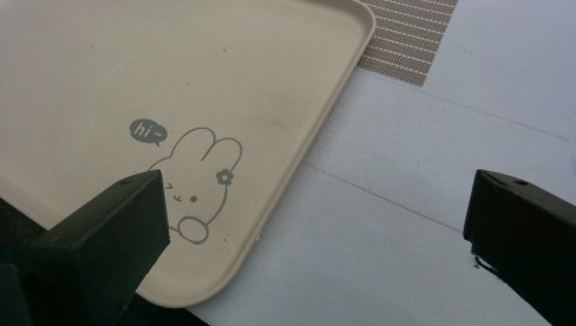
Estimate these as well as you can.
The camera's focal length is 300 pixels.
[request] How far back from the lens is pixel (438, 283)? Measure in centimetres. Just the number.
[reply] 16.0
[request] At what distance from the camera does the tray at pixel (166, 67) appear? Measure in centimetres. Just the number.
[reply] 24.9
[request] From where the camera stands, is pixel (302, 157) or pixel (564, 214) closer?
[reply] pixel (564, 214)
